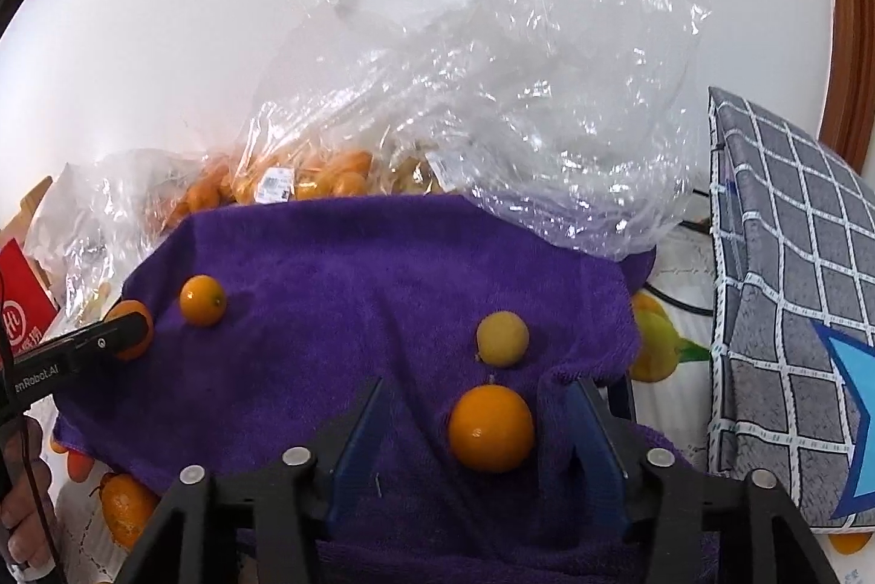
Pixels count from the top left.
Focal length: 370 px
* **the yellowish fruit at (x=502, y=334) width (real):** 2 cm.
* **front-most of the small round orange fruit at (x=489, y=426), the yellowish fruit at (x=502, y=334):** The small round orange fruit.
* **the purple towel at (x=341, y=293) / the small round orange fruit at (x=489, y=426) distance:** 14 cm.
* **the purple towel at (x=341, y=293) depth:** 22 cm.
